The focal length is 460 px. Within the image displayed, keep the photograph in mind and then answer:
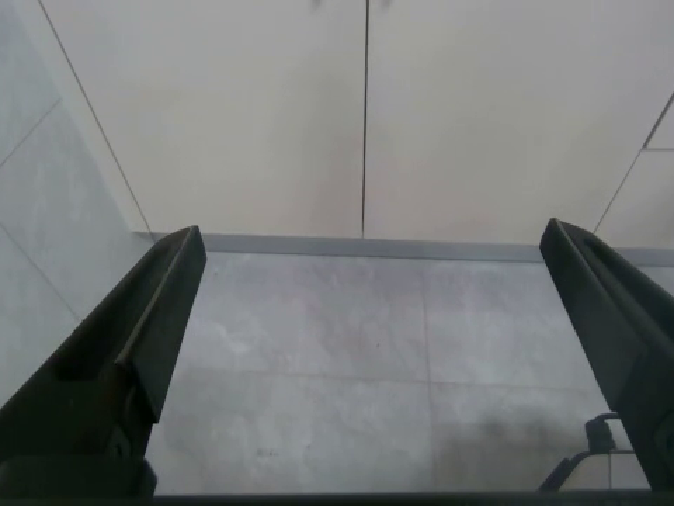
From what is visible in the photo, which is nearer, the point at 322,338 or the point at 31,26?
the point at 31,26

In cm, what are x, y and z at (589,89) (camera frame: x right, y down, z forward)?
(35.1, -22.7, 62.0)

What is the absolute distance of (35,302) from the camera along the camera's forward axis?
0.634m

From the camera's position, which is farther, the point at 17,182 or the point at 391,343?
the point at 391,343

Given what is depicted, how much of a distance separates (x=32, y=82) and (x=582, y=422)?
0.993 metres

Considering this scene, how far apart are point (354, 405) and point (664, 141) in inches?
25.56

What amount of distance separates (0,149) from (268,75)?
1.162 feet

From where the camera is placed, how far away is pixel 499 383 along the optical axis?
80.8 cm

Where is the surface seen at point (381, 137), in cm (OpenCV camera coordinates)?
(7.1, -17.9, 70.3)

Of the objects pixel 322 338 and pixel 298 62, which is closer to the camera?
pixel 298 62

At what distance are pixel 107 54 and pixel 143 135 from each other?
0.133 m

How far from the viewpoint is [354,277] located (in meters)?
0.968

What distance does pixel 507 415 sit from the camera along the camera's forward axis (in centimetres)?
77.1

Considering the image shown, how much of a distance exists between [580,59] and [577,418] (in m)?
0.575

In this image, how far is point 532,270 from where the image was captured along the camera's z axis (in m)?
0.969

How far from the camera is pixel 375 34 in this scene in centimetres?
58.3

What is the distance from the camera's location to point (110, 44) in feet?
2.014

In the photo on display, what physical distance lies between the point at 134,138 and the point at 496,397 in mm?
751

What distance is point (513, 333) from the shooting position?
873 millimetres

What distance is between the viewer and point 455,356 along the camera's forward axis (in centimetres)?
84.5

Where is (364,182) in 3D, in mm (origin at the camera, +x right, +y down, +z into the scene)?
(49, -120, 774)
